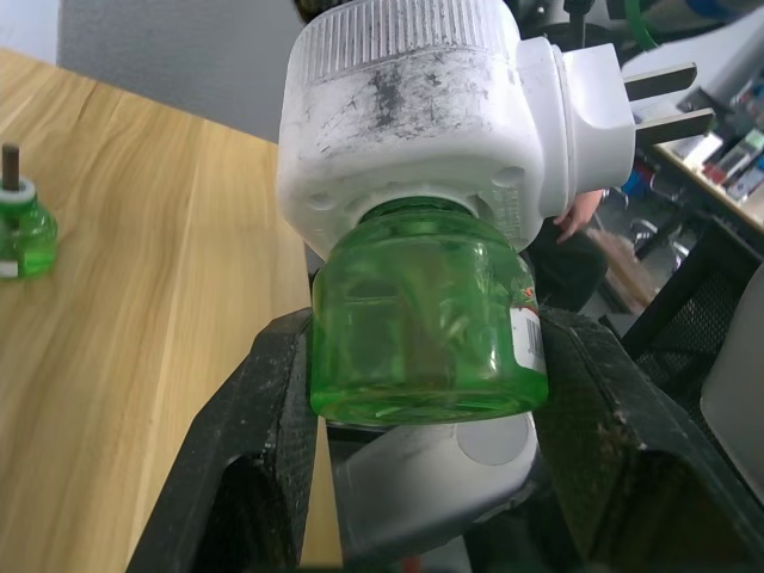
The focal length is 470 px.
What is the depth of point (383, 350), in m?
0.070
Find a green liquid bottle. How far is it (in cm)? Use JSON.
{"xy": [425, 324], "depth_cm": 7.0}
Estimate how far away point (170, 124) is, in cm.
46.6
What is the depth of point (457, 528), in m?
0.362
